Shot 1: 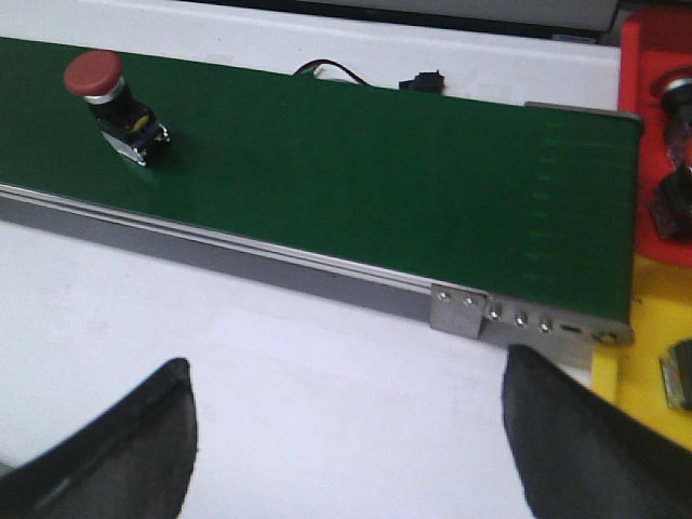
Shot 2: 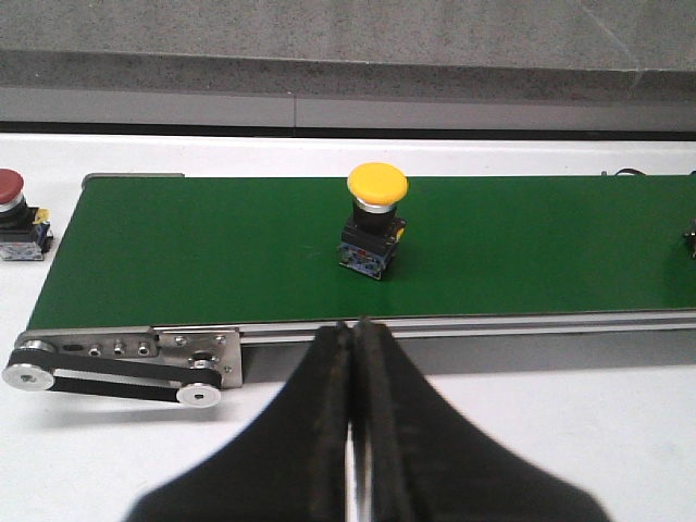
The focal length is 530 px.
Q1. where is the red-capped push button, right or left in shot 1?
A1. left

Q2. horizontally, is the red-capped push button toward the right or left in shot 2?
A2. left

